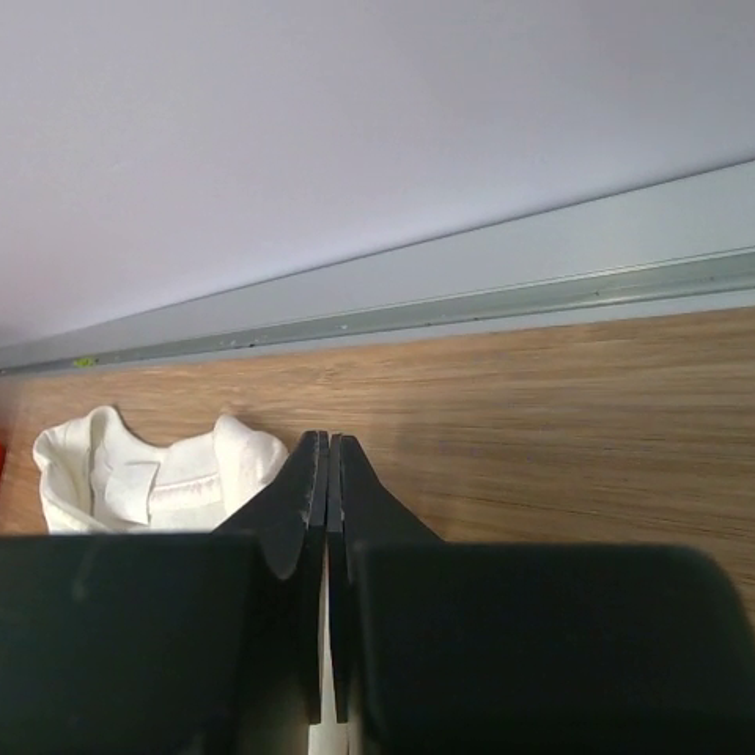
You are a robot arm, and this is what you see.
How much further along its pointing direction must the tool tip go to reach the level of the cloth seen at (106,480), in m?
0.068
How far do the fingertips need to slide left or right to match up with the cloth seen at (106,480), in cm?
11.0 left
